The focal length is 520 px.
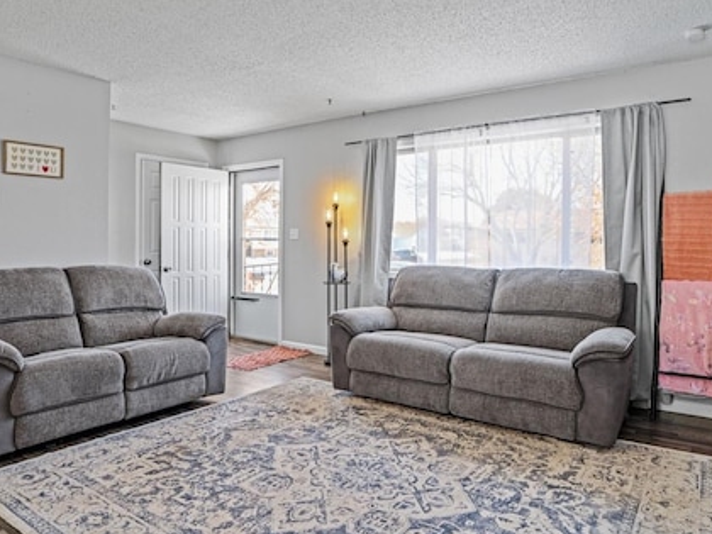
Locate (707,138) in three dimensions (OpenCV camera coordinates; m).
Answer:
(2.45, -0.90, 3.45)

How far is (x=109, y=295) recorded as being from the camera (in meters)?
3.95

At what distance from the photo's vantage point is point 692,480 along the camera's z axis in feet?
8.31

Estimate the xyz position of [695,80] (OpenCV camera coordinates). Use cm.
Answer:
(239, -131, 347)

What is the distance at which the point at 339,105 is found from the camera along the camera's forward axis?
4.95m

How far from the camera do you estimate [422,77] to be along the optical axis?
400 centimetres

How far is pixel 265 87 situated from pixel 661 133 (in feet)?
10.2

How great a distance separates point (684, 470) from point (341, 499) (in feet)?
5.89

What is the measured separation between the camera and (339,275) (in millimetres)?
5307

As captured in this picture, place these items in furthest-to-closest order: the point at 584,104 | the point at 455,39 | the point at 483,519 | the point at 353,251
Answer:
the point at 353,251 > the point at 584,104 > the point at 455,39 > the point at 483,519

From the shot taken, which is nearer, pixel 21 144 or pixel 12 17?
pixel 12 17

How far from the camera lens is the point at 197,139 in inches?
256

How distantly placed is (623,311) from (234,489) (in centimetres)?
274

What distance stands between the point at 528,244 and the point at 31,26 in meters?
3.77

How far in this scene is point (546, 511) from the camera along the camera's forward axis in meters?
2.27

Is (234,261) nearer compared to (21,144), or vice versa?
(21,144)

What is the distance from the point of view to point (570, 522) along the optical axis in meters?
2.17

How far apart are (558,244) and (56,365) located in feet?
11.7

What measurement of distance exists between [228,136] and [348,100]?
2315 mm

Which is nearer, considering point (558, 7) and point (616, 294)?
point (558, 7)

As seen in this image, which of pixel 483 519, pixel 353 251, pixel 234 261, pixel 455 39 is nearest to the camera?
pixel 483 519

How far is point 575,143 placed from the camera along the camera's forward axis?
4.00 metres

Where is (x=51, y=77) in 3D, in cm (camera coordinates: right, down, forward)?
(-225, -142, 391)
